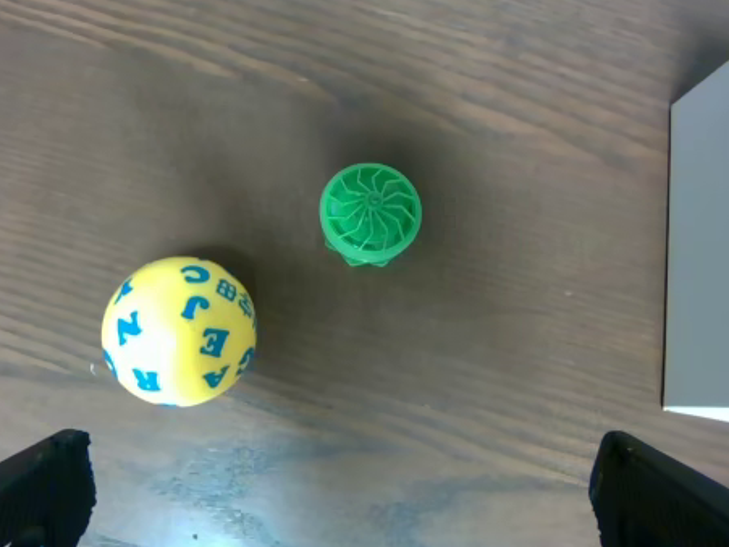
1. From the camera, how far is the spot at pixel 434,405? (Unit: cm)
27.2 centimetres
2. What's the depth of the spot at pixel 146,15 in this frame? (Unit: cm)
30.3 centimetres
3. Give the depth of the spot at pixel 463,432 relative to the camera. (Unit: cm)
27.1 centimetres
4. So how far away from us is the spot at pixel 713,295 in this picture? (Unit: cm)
27.3 centimetres
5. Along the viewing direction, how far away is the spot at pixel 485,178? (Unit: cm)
30.6 centimetres
